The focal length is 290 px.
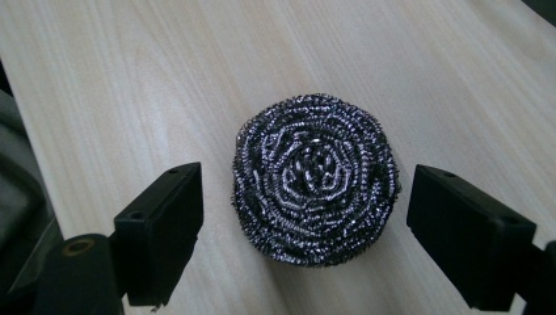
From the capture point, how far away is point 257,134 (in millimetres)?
98

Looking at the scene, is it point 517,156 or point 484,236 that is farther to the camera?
point 517,156

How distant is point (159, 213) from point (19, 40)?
0.510 feet

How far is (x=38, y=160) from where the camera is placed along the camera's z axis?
0.140 m

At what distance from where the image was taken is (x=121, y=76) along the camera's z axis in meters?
0.143

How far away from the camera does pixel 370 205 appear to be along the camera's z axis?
92 mm

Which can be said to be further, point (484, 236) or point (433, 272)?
point (433, 272)

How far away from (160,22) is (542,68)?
0.181 m

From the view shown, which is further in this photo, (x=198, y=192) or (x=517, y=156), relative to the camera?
(x=517, y=156)

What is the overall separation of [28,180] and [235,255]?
211 mm

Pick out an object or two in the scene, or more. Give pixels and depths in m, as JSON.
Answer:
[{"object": "round steel-wool scourer", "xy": [315, 179], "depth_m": 0.092}]

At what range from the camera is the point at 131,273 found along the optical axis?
0.064m

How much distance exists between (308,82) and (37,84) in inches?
5.47

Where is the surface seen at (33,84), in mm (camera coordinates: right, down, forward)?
(-126, -37, 146)

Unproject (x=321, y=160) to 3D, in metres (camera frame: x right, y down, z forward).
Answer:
(0.014, 0.001, 0.093)

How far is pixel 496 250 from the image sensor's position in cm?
6.3

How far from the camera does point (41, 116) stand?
0.143m

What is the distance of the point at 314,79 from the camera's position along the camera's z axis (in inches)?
5.32
